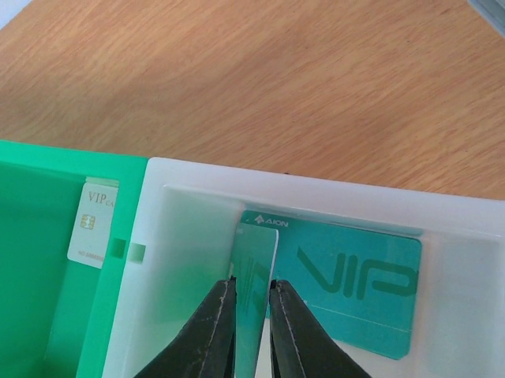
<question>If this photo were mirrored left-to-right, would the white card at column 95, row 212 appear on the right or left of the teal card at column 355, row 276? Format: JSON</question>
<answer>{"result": "right"}</answer>
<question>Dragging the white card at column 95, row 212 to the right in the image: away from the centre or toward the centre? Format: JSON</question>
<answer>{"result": "toward the centre"}</answer>
